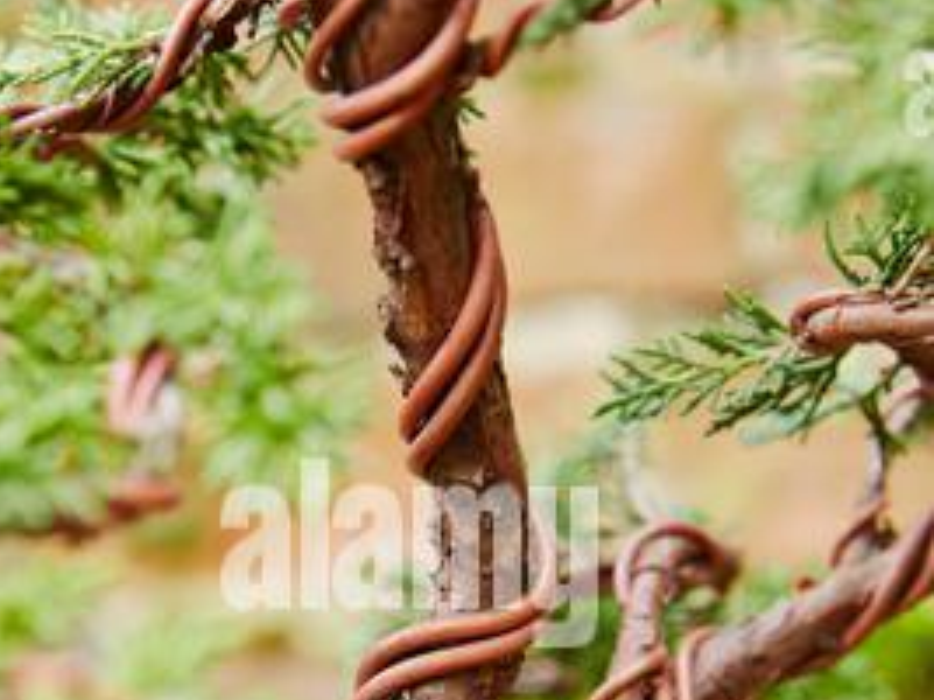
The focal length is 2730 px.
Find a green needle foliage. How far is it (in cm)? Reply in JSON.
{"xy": [729, 376], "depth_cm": 55.8}
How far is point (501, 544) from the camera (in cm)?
56.6
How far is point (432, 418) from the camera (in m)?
0.533
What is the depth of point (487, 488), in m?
0.560
